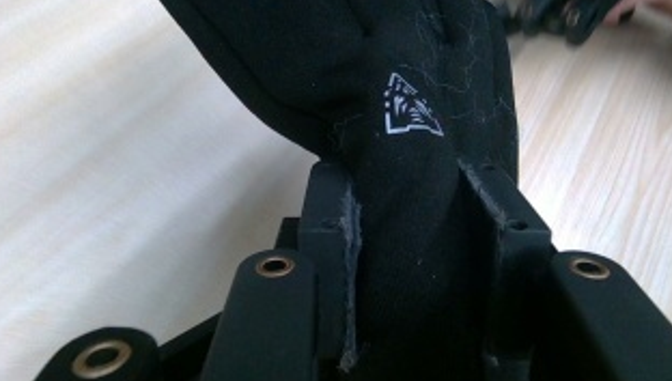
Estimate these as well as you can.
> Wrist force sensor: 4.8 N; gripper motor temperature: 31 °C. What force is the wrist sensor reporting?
4.8 N
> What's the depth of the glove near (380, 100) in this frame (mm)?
96 mm.
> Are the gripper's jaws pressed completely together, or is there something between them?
The jaws are not pressed together, as black fabric lies between them.
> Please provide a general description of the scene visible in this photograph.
A black fabric item, resembling a glove, lies between the dark jaws of a gripper and bears a small white triangular logo. Beneath it is a pale surface with a wood-like grain. Part of another dark mechanical object is visible in the upper right corner, beside what appears to be a bit of skin.
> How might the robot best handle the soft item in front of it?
It should grip the fabric firmly enough to prevent slipping and lift it slowly, so that it does not snag.
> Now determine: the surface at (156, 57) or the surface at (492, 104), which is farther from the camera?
The surface at (156, 57).
